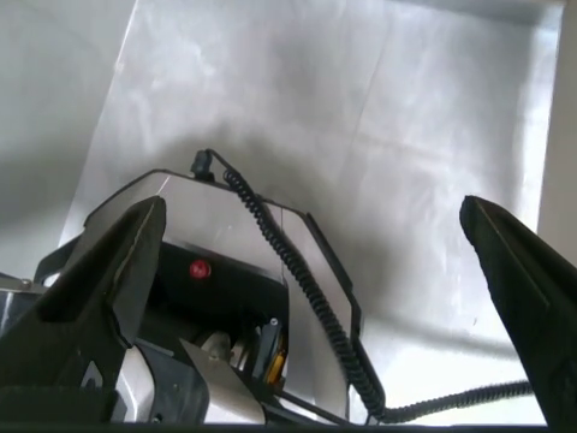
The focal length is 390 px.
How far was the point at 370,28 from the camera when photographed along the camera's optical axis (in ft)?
2.574

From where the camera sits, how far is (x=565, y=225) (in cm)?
47.5

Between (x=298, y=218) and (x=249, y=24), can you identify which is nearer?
(x=298, y=218)

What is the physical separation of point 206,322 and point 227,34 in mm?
622

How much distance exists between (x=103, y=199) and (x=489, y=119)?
0.808 m

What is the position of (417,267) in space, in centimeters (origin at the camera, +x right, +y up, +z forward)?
(23.8, -9.5, 72.8)

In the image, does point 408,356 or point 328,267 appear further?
point 408,356

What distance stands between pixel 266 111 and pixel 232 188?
1.037 ft

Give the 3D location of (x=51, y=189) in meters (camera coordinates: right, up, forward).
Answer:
(-0.503, 0.057, 0.827)

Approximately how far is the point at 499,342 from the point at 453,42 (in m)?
0.556

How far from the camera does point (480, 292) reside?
0.699m

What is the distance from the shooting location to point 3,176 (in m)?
0.721

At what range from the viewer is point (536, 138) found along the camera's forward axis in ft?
2.307

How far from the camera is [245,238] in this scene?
53.8cm

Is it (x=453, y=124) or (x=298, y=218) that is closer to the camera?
(x=298, y=218)

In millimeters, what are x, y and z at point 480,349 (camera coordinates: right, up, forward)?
(337, -234, 691)

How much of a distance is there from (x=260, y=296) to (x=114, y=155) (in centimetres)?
55.6

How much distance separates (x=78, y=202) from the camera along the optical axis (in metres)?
0.888

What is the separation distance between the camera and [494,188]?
712 mm

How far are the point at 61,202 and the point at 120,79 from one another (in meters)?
0.306

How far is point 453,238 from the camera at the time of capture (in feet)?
2.354
